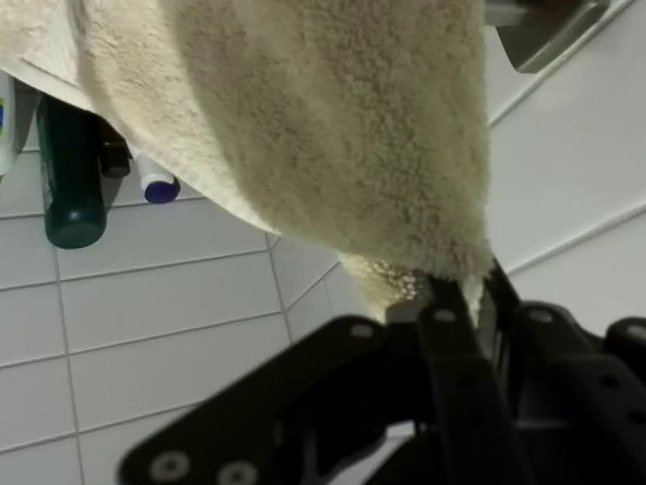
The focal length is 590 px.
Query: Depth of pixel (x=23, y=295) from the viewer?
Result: 59.9 centimetres
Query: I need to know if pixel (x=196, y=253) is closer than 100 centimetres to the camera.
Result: yep
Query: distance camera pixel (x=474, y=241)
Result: 13.9 centimetres
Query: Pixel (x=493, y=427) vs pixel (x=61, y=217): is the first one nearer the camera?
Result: yep
